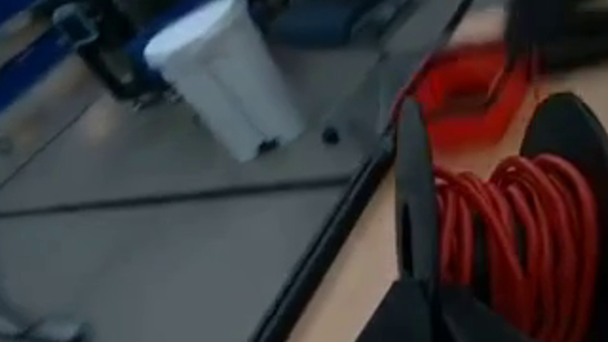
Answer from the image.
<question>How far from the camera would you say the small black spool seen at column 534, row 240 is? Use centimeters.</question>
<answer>It's 11.9cm away.</answer>
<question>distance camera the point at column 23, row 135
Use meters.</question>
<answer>The point at column 23, row 135 sits about 5.227m away.</answer>
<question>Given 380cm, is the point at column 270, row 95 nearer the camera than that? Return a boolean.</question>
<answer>True</answer>
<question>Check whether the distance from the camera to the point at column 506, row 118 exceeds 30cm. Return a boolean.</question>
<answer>True</answer>
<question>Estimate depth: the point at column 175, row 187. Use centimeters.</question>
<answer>Somewhere near 300.4cm.</answer>
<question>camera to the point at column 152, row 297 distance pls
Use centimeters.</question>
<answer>It's 232.5cm away.</answer>
